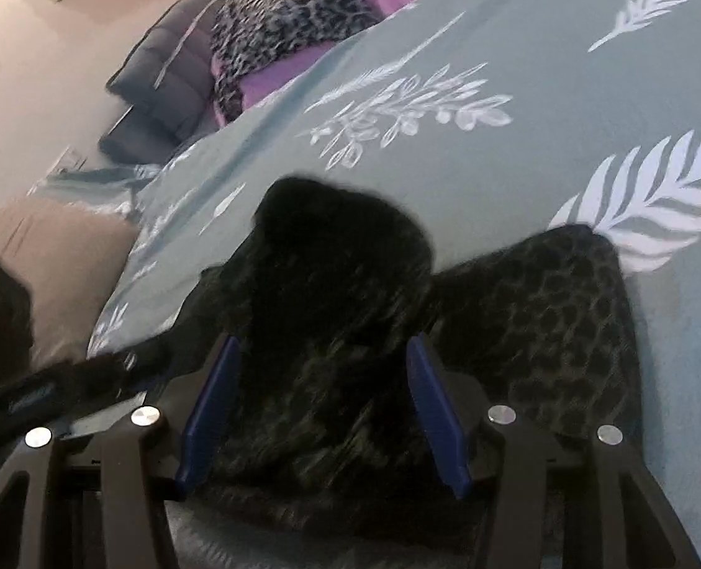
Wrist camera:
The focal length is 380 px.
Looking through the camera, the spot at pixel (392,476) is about 14 centimetres away.
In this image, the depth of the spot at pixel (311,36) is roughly 86 centimetres.
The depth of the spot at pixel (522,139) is 26 centimetres.
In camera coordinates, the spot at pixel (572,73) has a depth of 26 centimetres.
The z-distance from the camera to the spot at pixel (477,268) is 18 centimetres.
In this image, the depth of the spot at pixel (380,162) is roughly 37 centimetres.
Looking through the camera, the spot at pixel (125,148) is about 116 centimetres away.
